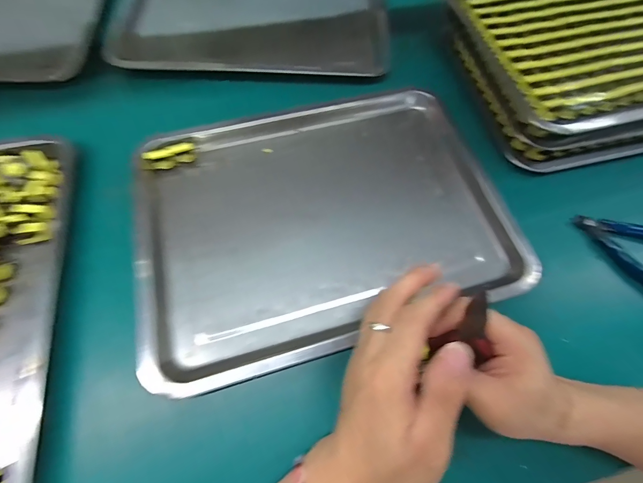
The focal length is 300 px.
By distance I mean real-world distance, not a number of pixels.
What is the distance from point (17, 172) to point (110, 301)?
0.168 metres

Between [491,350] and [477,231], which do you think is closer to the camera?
[491,350]

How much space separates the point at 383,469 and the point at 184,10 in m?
0.667

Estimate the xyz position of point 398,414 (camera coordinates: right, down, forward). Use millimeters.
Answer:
(44, 99, 172)

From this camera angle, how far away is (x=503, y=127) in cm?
37.4

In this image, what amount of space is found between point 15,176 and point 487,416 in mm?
493

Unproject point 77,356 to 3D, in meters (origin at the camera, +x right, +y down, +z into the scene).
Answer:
(-0.229, 0.108, 0.287)

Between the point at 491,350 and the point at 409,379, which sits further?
the point at 491,350

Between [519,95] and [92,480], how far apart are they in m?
0.575

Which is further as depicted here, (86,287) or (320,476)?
(86,287)

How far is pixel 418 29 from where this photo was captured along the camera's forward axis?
0.445 meters

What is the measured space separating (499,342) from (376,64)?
14.76 inches

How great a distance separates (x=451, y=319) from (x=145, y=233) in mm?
301

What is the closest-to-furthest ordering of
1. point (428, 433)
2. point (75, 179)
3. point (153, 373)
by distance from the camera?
point (428, 433) → point (153, 373) → point (75, 179)

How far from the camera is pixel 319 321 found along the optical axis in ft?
0.969

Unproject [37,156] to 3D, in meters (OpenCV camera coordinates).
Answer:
(-0.323, -0.097, 0.346)

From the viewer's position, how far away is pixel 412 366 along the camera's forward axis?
181 mm

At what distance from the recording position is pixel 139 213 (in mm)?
324

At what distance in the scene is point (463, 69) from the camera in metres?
0.411

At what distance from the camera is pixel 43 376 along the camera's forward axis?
264 mm

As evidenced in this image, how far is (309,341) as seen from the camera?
295mm

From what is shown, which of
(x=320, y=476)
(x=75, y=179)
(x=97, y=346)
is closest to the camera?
(x=320, y=476)

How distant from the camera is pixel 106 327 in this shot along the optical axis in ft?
1.036
